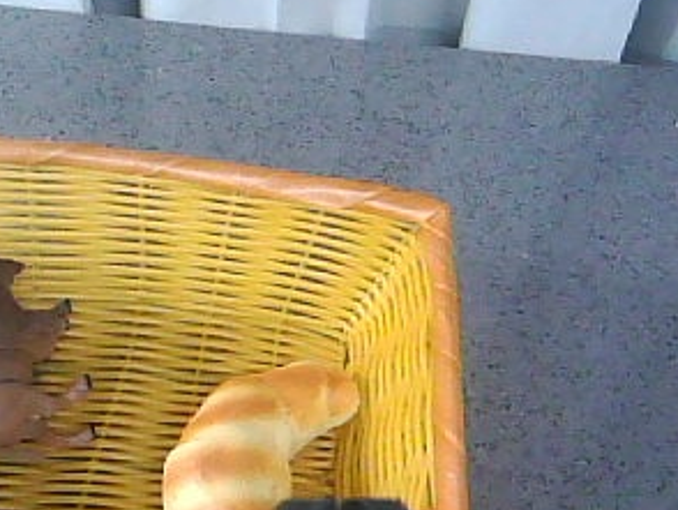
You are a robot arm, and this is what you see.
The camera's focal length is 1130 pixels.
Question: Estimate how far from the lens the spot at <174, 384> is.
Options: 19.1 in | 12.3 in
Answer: 19.1 in

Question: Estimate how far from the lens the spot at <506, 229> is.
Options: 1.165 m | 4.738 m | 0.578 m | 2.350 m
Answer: 0.578 m

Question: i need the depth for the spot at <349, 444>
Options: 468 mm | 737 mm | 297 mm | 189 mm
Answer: 468 mm

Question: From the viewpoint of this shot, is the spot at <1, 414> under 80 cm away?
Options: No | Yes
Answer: Yes

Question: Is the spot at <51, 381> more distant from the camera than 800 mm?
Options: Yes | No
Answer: No

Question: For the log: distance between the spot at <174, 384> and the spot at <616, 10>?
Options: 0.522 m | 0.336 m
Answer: 0.336 m

